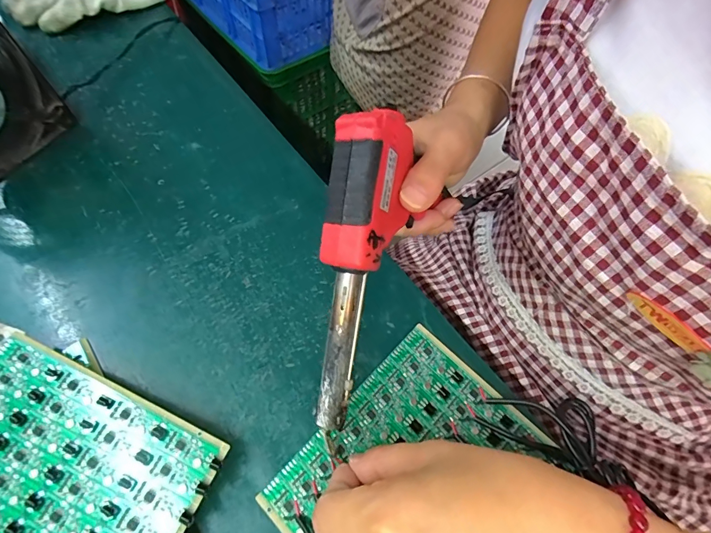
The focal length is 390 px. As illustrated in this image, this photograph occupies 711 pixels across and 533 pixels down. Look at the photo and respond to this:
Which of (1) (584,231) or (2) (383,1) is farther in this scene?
(2) (383,1)

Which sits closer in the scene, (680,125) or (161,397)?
(680,125)

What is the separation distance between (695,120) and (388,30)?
532 millimetres

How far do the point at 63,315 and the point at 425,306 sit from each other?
247 millimetres

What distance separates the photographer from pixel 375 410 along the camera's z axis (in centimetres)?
24.1

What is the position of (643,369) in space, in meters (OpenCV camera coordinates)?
(0.182, 0.065, 0.246)

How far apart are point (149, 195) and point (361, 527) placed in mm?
279

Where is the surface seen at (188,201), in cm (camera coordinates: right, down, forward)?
(-13.3, -5.1, 31.1)

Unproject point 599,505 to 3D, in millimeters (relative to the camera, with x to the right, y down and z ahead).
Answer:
(95, 93, 152)

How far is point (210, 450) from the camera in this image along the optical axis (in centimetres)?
21.3

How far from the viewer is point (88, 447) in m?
0.21

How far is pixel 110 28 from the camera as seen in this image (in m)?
0.39

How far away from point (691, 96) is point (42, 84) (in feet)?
1.37

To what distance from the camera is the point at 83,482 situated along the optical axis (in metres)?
0.21

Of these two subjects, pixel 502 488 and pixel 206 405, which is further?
pixel 206 405

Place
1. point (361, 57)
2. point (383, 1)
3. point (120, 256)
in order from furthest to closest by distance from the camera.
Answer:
point (361, 57), point (383, 1), point (120, 256)

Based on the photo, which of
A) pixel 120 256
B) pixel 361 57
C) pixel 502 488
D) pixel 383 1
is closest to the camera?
pixel 502 488

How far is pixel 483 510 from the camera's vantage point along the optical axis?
0.15 metres

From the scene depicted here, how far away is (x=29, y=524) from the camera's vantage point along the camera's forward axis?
197 millimetres

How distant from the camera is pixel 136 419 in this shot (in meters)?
0.22

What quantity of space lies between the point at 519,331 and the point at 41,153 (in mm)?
425

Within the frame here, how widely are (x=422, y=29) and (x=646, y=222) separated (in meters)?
0.52

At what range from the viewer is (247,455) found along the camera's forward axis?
23.1 cm
